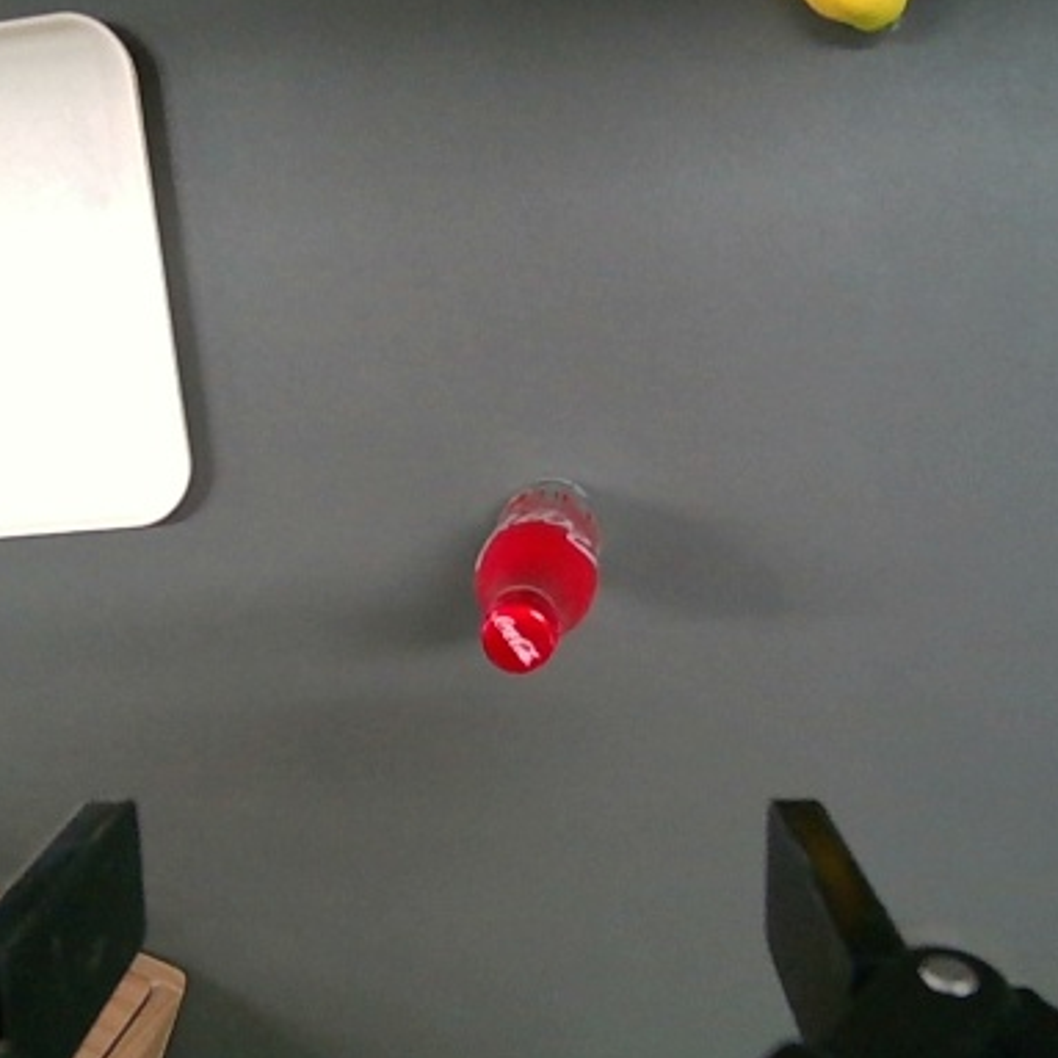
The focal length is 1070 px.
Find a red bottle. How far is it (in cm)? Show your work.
Position in the image: (537, 562)
Edges: (476, 577), (598, 577)
Size in the image = 598 − 476 = 122 px
Actual size ≈ 5.2 cm
Distance = focal length × actual size ÷ size in the image = 1070 × 5.2 ÷ 122 = 45.6 cm
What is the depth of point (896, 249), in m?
0.533
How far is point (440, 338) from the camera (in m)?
0.559
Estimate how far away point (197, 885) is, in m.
0.621
